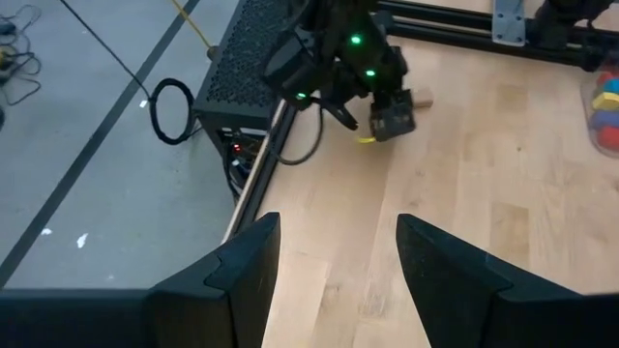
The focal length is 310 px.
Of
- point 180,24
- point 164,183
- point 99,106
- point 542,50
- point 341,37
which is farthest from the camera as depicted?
point 180,24

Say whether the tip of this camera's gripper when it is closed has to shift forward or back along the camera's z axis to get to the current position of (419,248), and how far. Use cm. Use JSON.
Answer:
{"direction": "back", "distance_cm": 2.1}

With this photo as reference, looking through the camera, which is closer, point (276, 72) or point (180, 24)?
point (276, 72)

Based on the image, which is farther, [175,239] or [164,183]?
[164,183]

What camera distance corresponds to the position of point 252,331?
2.87 inches

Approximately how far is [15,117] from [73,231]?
817mm

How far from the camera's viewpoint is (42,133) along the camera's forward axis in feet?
5.158

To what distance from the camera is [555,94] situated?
0.496 m

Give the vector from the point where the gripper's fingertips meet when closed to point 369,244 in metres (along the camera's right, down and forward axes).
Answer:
(0.065, 0.067, 0.294)

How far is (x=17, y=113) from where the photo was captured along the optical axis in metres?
1.640

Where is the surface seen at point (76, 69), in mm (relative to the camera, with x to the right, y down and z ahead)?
(-1347, -619, 1773)

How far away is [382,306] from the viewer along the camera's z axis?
37.0 centimetres

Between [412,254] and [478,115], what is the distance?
0.468 metres

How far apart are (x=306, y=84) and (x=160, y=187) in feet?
4.151

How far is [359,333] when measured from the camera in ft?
1.175

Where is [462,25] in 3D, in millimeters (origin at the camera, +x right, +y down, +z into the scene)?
(277, -279, 571)

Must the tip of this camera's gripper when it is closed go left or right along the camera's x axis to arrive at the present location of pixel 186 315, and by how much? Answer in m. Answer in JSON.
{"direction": "left", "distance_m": 0.027}

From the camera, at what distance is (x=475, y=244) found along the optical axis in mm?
398

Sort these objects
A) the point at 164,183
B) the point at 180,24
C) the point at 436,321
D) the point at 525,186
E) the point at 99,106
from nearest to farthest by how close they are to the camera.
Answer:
1. the point at 436,321
2. the point at 525,186
3. the point at 164,183
4. the point at 99,106
5. the point at 180,24

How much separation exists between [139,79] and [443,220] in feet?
5.950

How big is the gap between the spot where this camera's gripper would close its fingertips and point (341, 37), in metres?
0.256

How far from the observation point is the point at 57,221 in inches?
53.32

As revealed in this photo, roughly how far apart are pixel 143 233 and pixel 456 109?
129.7 centimetres

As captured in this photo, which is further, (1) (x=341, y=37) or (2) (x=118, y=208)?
(2) (x=118, y=208)

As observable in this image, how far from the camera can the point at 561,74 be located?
513 millimetres

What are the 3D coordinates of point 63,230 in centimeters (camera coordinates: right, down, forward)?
(-107.2, 23.0, 133.5)

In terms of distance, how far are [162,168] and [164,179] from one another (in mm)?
60
